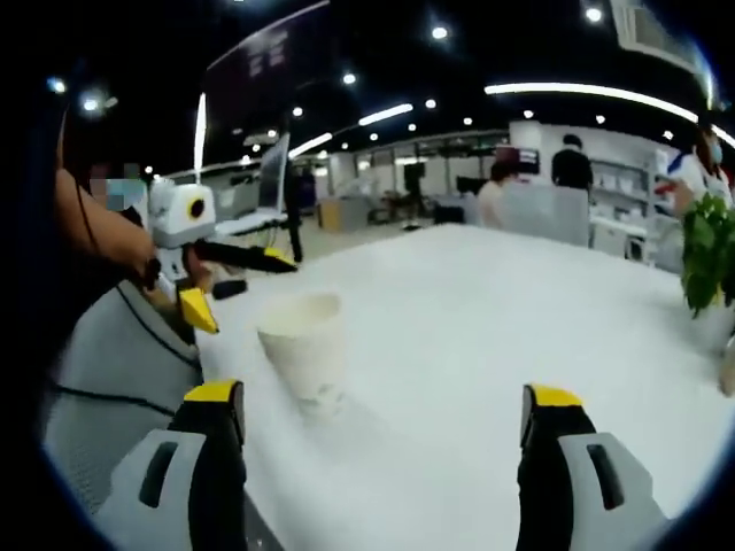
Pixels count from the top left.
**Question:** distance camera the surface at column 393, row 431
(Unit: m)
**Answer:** 0.194 m

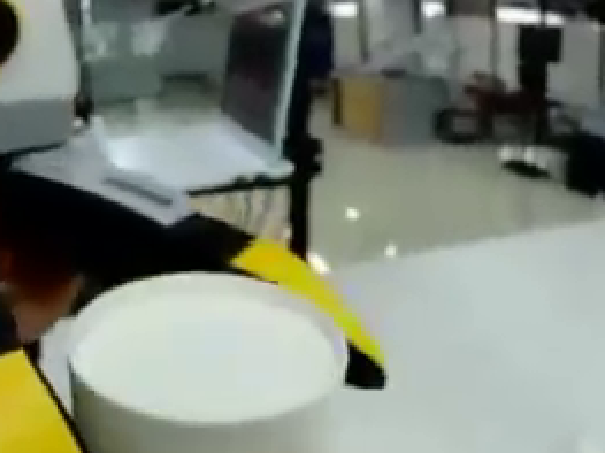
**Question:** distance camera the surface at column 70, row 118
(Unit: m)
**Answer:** 0.146 m

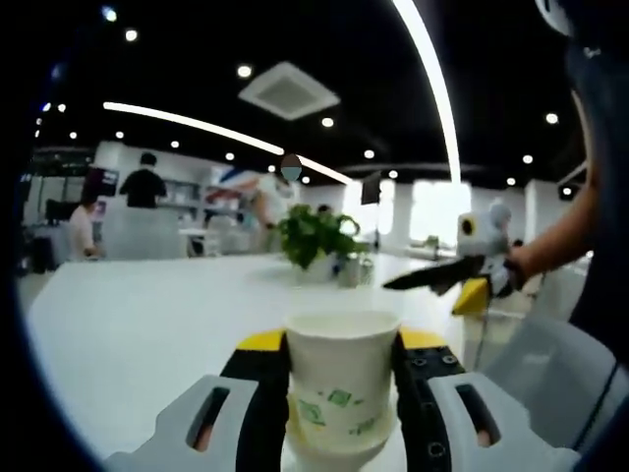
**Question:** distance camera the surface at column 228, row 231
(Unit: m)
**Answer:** 2.560 m

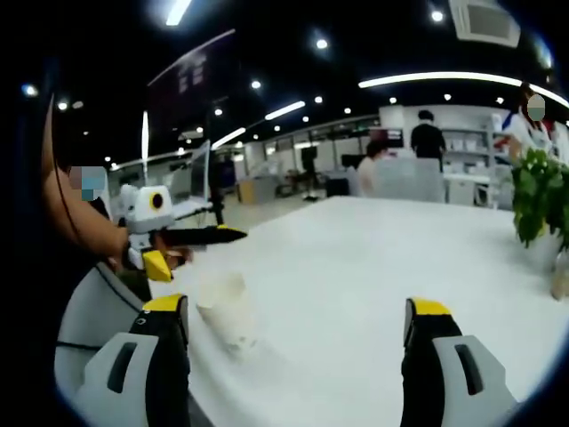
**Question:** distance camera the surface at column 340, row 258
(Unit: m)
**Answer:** 0.478 m

